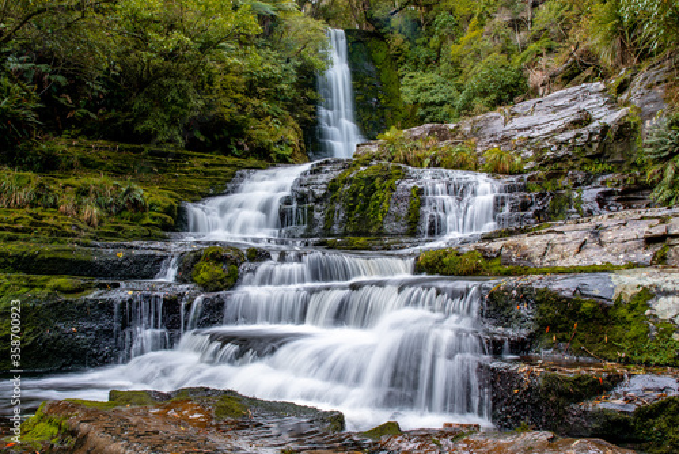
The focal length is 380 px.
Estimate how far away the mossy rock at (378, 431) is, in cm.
304.9
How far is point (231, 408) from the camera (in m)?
3.262
